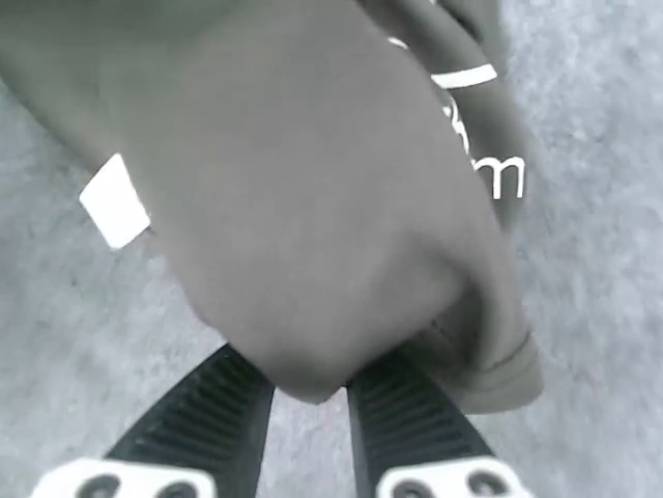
Prompt: The point at [610, 277] is how far from the camera?
Options: 18.8 cm | 11.4 cm
Response: 18.8 cm

Prompt: Looking at this photo, what's the depth of the point at [70, 170]?
Options: 16.3 cm | 1.6 cm | 7.6 cm | 3.5 cm
Response: 16.3 cm

Prompt: how far behind the point at [59, 215], depth-wise, is the point at [16, 397]?
Options: 1.3 cm | 2.6 cm
Response: 2.6 cm

Prompt: Could you check if the point at [49, 370] is closer to the camera than 10 cm?
Options: Yes | No
Response: No

Prompt: In terms of distance from the camera, does the point at [46, 473] exceed the point at [234, 472]?
Options: Yes | No
Response: Yes

Prompt: How far is the point at [70, 170] from the point at [59, 215]? (Unit: centimetres)
Response: 1.8 cm.

Prompt: distance the point at [46, 473] and the point at [16, 397]
Options: 7.7 cm | 2.3 cm | 1.2 cm | 4.2 cm
Response: 4.2 cm

